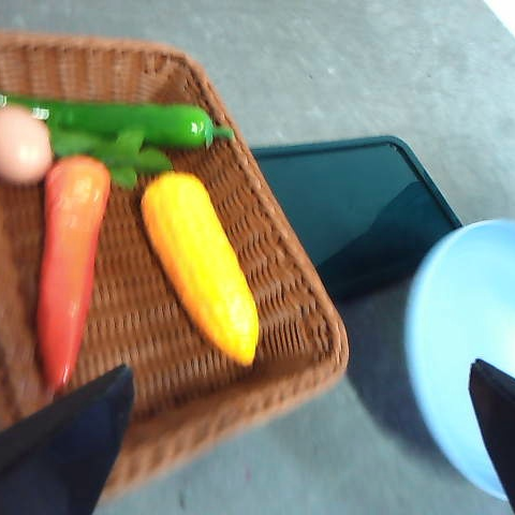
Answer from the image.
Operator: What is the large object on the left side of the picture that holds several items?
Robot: A brown woven basket
Operator: How much is the distance from the object located at (201, 263) to the basket located at (295, 311), in centimeters? Roughly is fine.
Robot: That's roughly 7 cm.
Operator: I'm about to grab the object located at (201, 263). How wide is it, in centimeters? Roughly is fine.
Robot: Maybe 5 cm.
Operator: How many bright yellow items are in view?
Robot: One
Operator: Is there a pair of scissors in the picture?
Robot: No, there are no scissors in view.
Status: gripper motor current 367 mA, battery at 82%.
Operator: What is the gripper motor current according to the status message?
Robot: The gripper motor current is 367 mA.
Operator: What's the camera depth reading for the basket located at (295, 311), in centimeters? Roughly is fine.
Robot: I'd say 34 cm.
Operator: How long is the object located at (201, 263), measured along its longest visible side, in centimeters? Roughly is fine.
Robot: Estimated 14 cm.
